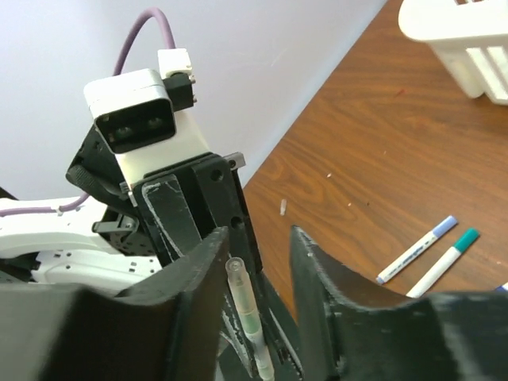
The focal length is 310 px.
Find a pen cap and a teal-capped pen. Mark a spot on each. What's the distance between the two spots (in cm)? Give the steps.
Pen cap: at (471, 233), depth ≈ 35.4 cm
Teal-capped pen: at (452, 254), depth ≈ 35.8 cm
Gap across the image ≈ 3.1 cm
Depth gap = 35.8 - 35.4 = 0.4 cm
Total distance = sqrt(gap across the image^2 + depth gap^2) = sqrt(3.1^2 + 0.4^2) = 3.1 cm
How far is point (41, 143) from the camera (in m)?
0.604
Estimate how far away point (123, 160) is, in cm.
19.7
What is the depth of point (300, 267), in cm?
10.7
